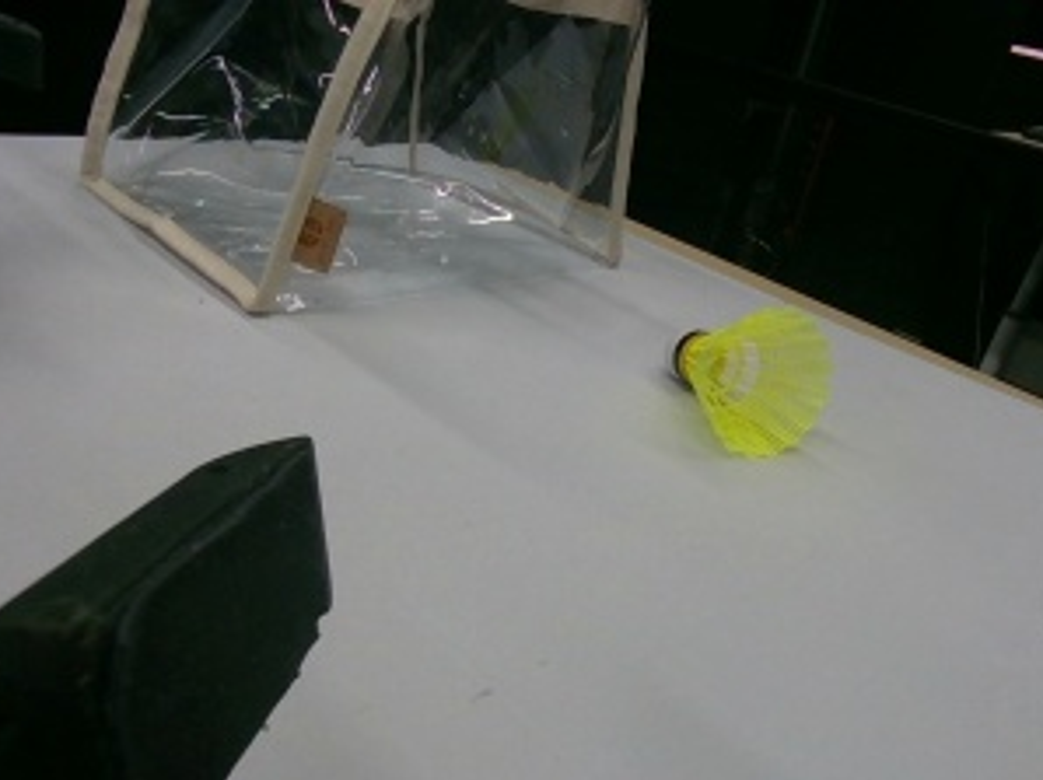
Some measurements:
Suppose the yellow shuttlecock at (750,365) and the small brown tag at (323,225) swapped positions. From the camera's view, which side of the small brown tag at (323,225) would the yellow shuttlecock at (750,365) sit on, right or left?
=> left
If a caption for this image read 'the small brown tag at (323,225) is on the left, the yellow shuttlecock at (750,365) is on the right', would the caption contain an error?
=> no
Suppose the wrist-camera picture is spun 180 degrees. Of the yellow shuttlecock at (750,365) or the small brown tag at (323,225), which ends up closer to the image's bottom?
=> the small brown tag
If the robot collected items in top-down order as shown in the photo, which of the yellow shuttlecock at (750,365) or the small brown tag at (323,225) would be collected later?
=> the yellow shuttlecock
